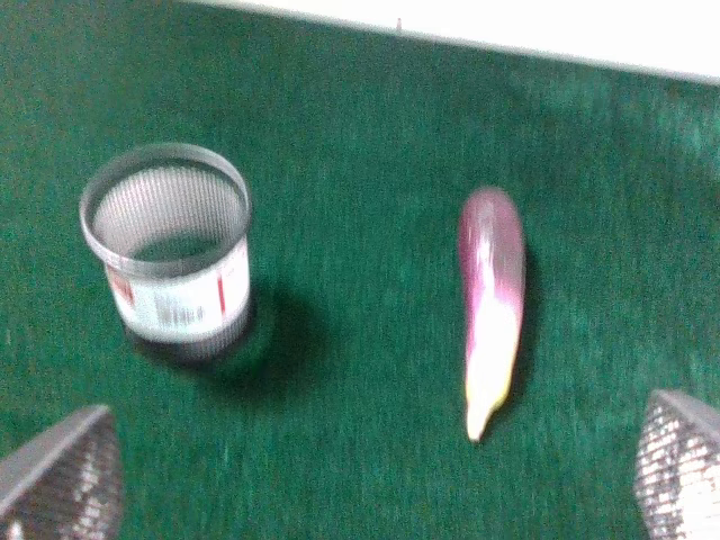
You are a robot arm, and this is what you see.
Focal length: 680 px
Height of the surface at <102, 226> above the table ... 8cm
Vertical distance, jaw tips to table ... 26cm
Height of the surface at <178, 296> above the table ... 7cm
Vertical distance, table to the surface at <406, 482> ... 0cm
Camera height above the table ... 38cm
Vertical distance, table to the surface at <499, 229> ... 4cm
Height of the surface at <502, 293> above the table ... 4cm
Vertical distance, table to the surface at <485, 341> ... 3cm
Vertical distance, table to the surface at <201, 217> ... 5cm
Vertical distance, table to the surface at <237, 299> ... 4cm
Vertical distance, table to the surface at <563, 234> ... 0cm
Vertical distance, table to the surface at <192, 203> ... 6cm
